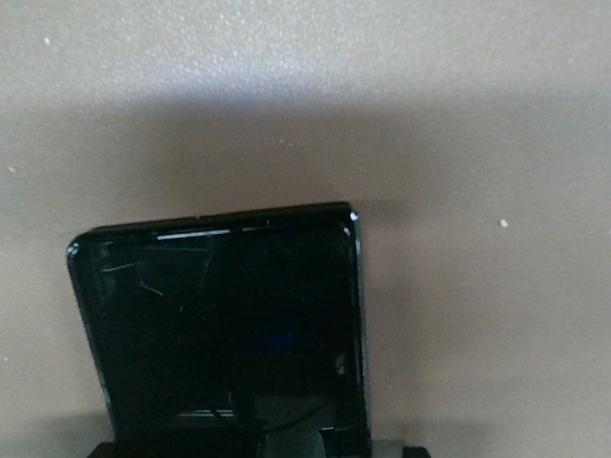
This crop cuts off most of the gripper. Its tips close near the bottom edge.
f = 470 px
The left/right gap between the gripper fingers and the phone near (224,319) measures 0.3 inches left.
To aim directly at the phone, the end effector must shift, in its own camera frame, up.
